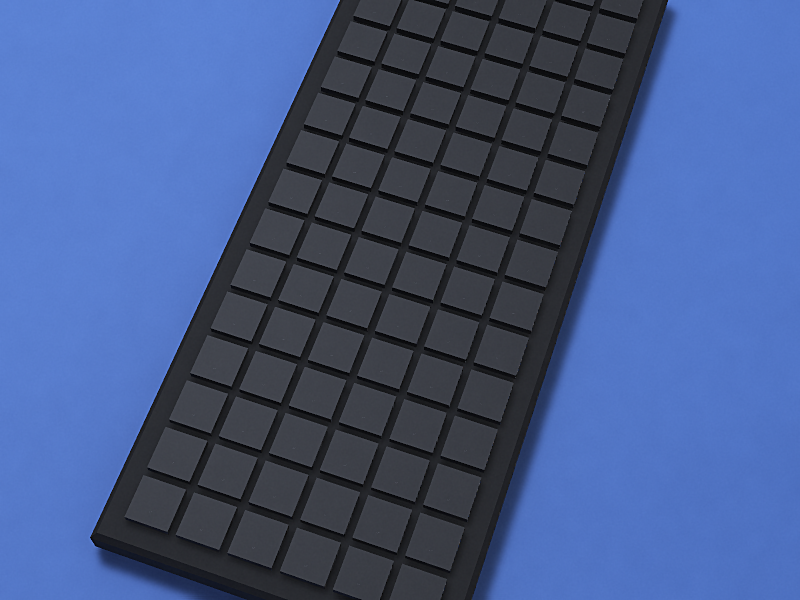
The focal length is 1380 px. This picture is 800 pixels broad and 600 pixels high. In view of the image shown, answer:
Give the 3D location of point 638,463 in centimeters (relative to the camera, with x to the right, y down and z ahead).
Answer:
(8.6, 5.9, 50.0)

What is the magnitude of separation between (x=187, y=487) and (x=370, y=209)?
12.7 centimetres

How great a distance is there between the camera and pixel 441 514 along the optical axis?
0.476 metres

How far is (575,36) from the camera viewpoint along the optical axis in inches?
22.28

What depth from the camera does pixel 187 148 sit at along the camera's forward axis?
560mm

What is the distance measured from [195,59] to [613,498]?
0.826ft

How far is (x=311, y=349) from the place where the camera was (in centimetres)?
50.4

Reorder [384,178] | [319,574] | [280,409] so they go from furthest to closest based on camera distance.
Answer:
[384,178], [280,409], [319,574]

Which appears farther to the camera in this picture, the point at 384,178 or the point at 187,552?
the point at 384,178

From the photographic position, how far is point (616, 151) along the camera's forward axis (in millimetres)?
546

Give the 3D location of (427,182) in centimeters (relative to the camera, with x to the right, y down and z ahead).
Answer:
(1.1, -4.6, 53.7)

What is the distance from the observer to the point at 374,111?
1.798 feet

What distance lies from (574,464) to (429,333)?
7.1cm

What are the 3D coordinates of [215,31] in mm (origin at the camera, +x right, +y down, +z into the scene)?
(-78, -114, 587)

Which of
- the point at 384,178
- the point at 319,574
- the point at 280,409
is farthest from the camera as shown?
the point at 384,178

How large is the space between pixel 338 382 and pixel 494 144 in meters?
0.120

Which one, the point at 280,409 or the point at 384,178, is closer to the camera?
the point at 280,409

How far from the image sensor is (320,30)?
58.7 centimetres

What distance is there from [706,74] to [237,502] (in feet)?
0.878

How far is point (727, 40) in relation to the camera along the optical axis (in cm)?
58.7

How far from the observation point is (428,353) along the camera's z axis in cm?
50.4
